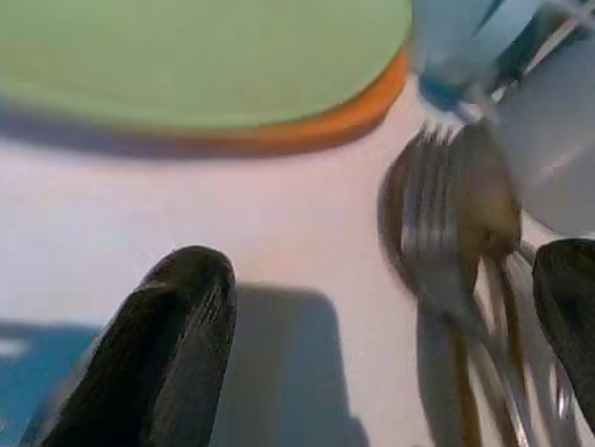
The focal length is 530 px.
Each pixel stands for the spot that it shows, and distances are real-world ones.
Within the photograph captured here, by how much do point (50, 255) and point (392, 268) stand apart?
3.81 inches

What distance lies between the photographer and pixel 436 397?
147 mm

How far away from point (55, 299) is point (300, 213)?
0.072 meters

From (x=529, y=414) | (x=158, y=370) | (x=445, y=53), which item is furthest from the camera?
(x=445, y=53)

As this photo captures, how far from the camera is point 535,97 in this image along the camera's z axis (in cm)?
22.5

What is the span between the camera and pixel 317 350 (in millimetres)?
137

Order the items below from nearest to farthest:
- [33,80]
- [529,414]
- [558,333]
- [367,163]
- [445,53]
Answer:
[558,333]
[33,80]
[529,414]
[367,163]
[445,53]

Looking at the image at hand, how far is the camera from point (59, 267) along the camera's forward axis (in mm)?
117

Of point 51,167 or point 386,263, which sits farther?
point 386,263

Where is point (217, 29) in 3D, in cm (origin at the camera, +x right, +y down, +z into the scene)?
(-2.5, -6.1, 16.8)

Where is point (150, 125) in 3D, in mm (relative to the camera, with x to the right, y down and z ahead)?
(-34, -23, 126)

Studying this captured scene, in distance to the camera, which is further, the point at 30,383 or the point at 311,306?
the point at 311,306

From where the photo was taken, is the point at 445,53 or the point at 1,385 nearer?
the point at 1,385

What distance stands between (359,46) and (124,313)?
0.502 ft

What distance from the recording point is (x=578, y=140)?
8.15 inches

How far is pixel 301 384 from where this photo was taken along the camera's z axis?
129 mm

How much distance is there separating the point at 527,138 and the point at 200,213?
15.6 cm

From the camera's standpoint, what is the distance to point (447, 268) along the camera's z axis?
0.535 feet

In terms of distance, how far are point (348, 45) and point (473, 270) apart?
9.5 centimetres

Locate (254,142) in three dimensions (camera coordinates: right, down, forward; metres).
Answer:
(-0.012, -0.023, 0.151)

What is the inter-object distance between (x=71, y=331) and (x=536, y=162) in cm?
19.1

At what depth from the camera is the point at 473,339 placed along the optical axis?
6.23 inches

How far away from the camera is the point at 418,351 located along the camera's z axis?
0.153 metres
